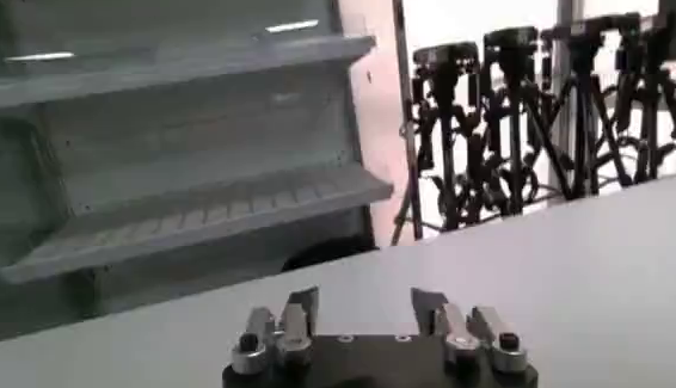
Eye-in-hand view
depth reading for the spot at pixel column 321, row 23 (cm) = 126
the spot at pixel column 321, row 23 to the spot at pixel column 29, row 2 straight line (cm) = 80
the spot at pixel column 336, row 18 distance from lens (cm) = 126
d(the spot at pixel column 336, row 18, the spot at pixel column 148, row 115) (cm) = 65
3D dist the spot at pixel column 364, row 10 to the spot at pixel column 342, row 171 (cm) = 57
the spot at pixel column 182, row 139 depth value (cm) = 121
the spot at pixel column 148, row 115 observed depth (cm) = 117
